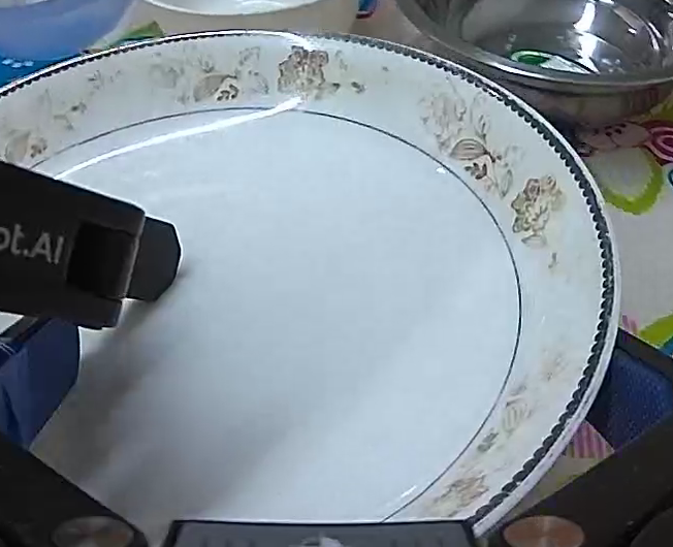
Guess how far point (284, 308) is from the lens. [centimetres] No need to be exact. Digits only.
16
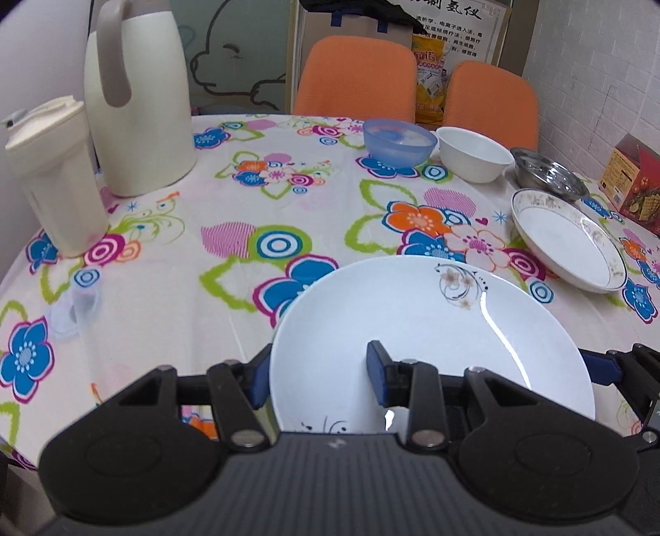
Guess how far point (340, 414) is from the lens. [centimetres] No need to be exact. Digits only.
14
